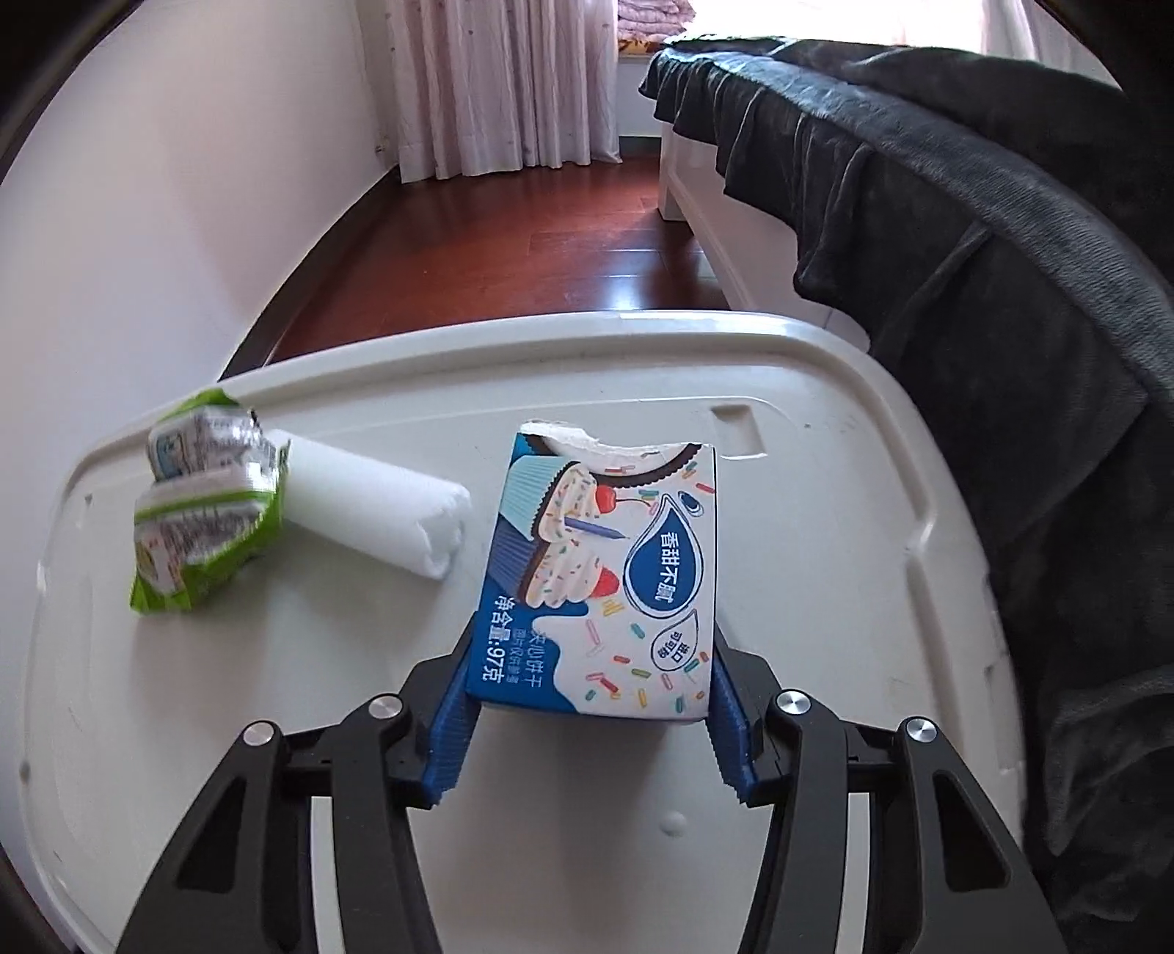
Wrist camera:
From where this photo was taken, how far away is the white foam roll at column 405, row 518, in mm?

approximately 144mm

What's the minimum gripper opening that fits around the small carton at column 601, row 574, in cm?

approximately 5.2cm

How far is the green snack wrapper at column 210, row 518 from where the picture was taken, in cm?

approximately 11.7cm

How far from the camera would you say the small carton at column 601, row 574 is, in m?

approximately 0.101m

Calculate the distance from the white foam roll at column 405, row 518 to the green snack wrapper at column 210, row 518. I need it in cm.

approximately 7.7cm

